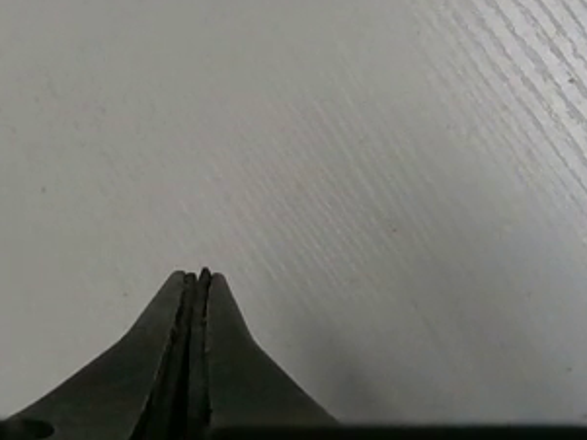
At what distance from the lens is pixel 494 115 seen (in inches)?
9.25

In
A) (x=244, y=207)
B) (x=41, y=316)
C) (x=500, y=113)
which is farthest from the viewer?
(x=41, y=316)

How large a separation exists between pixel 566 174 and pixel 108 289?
15.9cm

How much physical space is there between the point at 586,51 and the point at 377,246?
8.4 centimetres

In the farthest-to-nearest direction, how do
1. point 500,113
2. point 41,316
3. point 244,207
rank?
point 41,316
point 244,207
point 500,113

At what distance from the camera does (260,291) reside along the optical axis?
258 mm

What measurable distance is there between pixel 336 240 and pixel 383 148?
0.033 metres

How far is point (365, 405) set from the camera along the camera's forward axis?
24.8 cm

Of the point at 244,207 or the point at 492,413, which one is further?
the point at 244,207

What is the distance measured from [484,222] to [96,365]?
16.4 centimetres

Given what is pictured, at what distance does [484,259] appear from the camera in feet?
0.776

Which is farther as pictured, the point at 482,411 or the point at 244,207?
the point at 244,207

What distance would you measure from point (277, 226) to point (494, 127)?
7.5cm

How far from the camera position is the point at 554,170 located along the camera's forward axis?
0.230 metres

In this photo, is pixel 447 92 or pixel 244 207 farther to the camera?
pixel 244 207

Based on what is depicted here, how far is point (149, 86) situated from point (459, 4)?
0.109 meters

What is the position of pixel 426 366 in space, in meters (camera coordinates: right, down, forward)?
(0.041, 0.046, 0.242)

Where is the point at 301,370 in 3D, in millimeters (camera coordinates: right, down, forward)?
(2, 50, 254)

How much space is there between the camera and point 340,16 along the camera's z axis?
249 millimetres

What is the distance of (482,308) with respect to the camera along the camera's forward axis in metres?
0.237

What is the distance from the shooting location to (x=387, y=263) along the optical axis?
245 millimetres

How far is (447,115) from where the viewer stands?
23.9cm

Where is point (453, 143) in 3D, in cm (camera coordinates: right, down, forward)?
(4.9, -2.4, 23.9)
